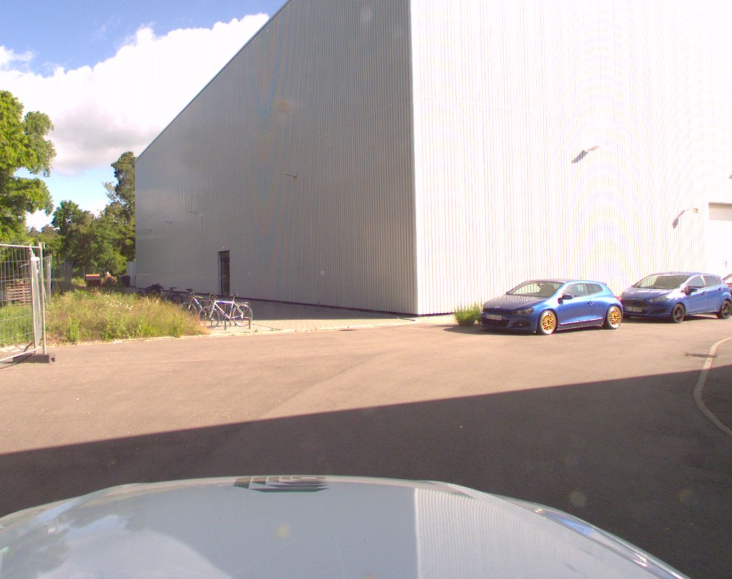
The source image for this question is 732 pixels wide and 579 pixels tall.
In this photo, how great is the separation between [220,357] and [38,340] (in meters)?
3.99

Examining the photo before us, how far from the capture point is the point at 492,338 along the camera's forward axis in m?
13.7

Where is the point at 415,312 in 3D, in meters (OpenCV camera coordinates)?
(1.47, 0.72, 18.76)

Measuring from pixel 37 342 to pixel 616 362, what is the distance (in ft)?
35.0

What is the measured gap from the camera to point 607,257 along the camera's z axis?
23829mm

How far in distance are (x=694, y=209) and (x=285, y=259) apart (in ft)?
59.3

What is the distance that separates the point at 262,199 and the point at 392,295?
40.2 feet

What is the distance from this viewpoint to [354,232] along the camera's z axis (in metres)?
21.7

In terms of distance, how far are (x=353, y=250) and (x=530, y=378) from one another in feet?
44.7

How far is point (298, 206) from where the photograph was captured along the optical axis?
1007 inches

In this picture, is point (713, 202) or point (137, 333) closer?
point (137, 333)

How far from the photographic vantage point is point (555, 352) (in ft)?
38.6

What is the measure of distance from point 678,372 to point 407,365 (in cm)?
424

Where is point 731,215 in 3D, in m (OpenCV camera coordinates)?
(16.91, -3.58, 29.78)

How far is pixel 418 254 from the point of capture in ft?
61.2

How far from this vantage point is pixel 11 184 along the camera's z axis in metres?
43.3

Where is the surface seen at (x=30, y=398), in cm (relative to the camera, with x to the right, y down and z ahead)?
(-406, 131, 621)

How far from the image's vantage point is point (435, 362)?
9.71 m

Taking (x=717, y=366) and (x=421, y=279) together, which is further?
(x=421, y=279)

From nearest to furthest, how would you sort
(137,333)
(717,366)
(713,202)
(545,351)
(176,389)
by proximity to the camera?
(176,389) → (717,366) → (545,351) → (137,333) → (713,202)

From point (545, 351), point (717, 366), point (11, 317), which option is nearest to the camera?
point (717, 366)

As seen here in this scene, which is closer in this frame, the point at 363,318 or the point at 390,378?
the point at 390,378

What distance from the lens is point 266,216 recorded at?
28.7 m
